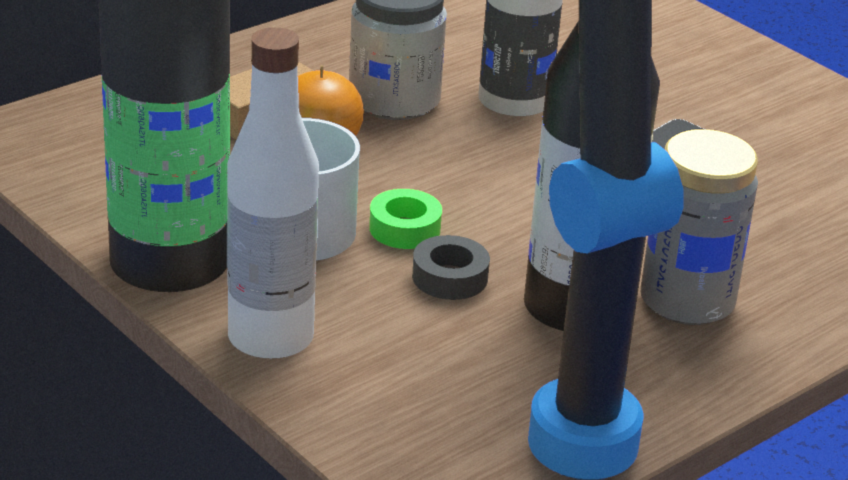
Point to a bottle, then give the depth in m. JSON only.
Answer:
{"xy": [272, 209], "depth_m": 1.235}

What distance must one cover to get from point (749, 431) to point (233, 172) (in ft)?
1.272

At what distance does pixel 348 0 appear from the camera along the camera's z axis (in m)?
1.763

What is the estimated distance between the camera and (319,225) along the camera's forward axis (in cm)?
138.8

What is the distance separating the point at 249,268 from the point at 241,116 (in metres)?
0.291

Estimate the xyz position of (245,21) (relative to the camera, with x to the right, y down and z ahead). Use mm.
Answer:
(-184, -225, 1955)

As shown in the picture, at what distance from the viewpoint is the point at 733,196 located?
1.302 metres

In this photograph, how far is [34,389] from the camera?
6.565 ft

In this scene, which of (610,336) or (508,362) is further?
(508,362)

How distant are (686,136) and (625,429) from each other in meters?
0.239

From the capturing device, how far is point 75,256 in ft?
4.564

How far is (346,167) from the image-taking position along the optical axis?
1376 millimetres

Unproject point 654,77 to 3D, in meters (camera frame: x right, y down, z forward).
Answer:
(0.153, -0.108, 1.262)

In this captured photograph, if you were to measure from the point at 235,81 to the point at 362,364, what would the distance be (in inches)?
13.87

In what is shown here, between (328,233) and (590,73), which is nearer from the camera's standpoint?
(590,73)

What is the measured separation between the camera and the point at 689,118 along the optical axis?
1.614 metres

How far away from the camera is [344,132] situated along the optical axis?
1.416 m

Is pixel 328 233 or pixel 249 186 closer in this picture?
pixel 249 186
